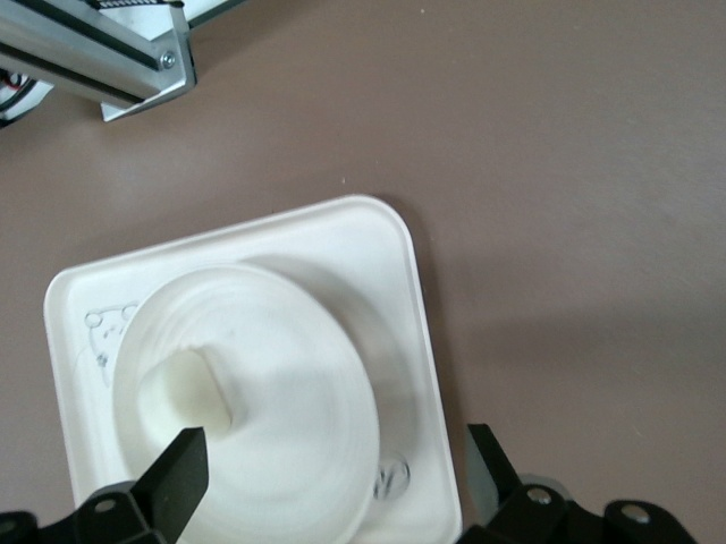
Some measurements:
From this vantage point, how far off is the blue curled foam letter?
Not in frame.

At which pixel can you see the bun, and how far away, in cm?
column 187, row 390, 30.9 cm

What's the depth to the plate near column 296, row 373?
~28.5 cm.

